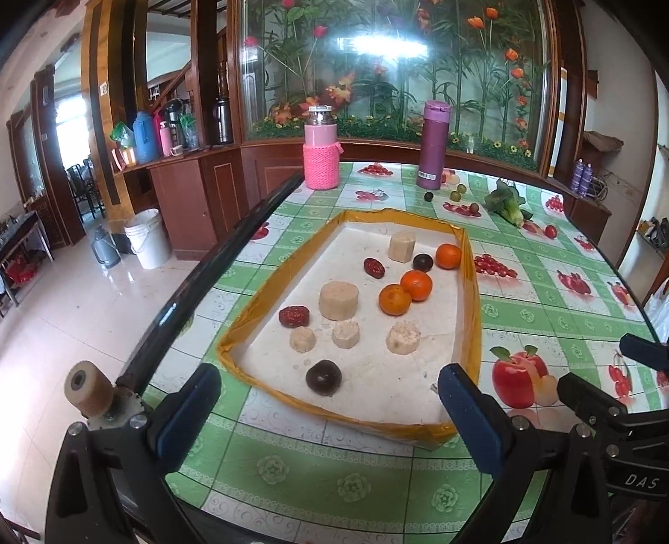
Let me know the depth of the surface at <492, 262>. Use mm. 350 millimeters.
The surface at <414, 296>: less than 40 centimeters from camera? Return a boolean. True
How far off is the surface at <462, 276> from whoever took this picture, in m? 0.284 meters.
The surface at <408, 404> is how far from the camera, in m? 0.181 meters.
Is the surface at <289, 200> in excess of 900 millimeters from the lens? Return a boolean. False
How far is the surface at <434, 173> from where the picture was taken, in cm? 57.1 centimeters.
